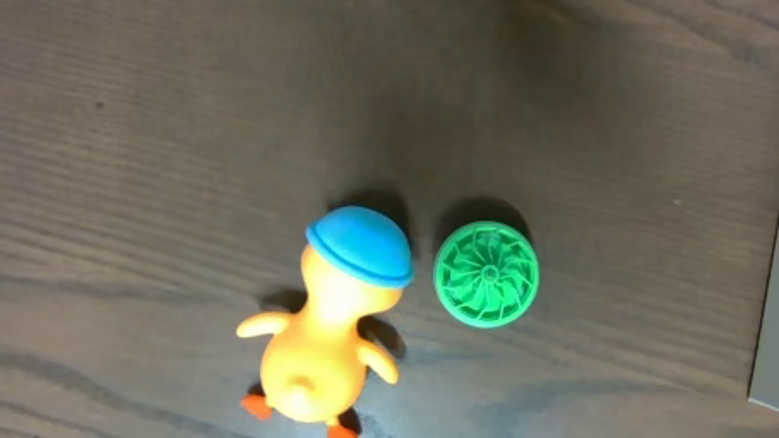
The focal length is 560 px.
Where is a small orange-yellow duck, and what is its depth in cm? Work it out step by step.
Position in the image: (321, 358)
Edges: (279, 411), (399, 229)
Apparent size = sqrt((399 - 279)^2 + (411 - 229)^2) = 218 px
True size: about 9.9 cm
Distance from the camera = focal length * true size / apparent size = 560 * 9.9 / 218 = 25.4 cm
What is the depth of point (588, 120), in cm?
29.6
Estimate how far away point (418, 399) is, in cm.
29.6
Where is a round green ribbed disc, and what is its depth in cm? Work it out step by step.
Position in the image: (488, 264)
Edges: (486, 221), (486, 327)
Apparent size = 327 - 221 = 106 px
True size: about 5.2 cm
Distance from the camera = focal length * true size / apparent size = 560 * 5.2 / 106 = 27.5 cm
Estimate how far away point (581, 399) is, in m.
0.299
